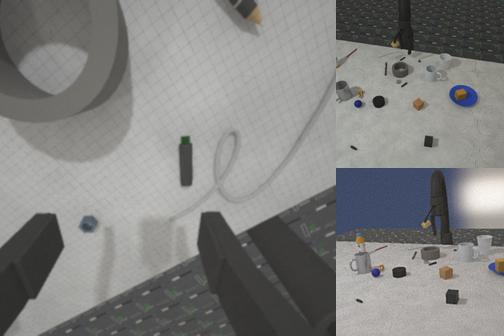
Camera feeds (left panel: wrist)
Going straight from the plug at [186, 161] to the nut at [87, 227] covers 127 mm.
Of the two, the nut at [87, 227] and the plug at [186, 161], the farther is the nut.
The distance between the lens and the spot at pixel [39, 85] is 133 mm.
